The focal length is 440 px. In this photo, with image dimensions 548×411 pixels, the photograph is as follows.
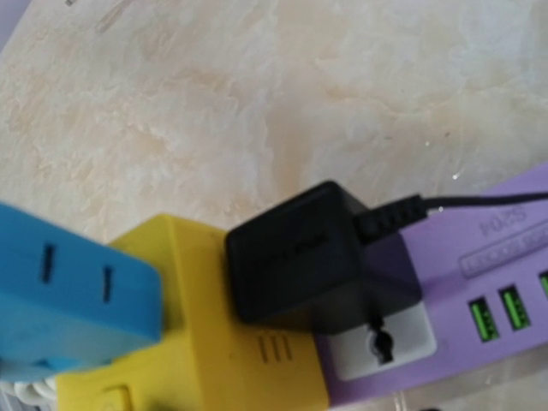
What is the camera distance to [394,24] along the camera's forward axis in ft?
0.651

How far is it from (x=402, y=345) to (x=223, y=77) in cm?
18.7

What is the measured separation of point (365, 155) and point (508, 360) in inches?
3.94

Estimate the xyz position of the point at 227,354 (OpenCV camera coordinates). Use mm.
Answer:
(-10, 35, 99)

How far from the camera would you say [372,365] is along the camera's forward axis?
12.7cm

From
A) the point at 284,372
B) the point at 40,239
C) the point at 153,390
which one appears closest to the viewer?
the point at 40,239

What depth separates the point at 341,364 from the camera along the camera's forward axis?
13.2cm

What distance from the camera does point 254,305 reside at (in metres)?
0.102

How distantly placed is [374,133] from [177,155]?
0.394 ft

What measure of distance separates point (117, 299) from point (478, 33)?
0.178 m

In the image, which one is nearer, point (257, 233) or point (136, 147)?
point (257, 233)

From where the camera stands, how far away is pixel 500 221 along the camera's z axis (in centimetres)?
12.0

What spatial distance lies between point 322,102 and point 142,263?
141mm

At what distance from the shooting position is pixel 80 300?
0.073 m

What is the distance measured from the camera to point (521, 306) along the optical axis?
11.1cm

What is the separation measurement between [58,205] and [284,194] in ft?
0.661

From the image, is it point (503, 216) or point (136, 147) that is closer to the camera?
point (503, 216)

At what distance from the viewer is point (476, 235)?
4.84 inches

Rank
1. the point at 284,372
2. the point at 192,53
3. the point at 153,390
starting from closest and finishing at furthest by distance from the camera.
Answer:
the point at 153,390, the point at 284,372, the point at 192,53

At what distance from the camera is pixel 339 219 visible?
96mm

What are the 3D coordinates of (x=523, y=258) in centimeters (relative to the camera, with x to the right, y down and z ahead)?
(7.2, 1.5, 11.4)

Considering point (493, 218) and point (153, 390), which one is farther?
point (493, 218)

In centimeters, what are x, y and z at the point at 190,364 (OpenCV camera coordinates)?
(-1.7, 3.4, 8.9)
